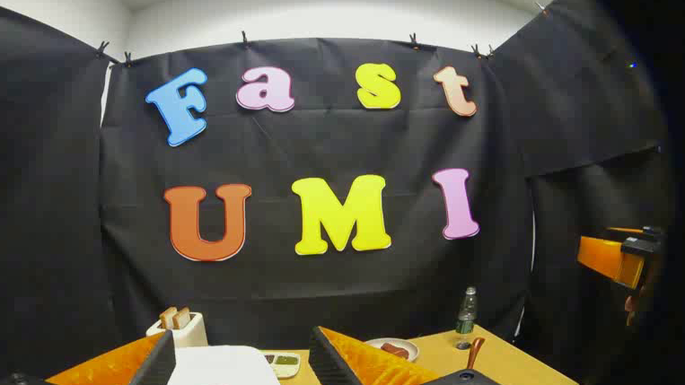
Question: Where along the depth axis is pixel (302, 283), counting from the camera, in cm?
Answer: 90 cm

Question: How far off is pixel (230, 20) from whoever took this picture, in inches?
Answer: 53 in

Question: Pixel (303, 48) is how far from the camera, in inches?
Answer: 42 in

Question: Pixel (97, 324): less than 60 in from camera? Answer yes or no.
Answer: yes

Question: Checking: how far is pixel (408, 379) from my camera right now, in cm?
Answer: 8 cm

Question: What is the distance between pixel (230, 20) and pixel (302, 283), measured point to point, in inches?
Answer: 65 in

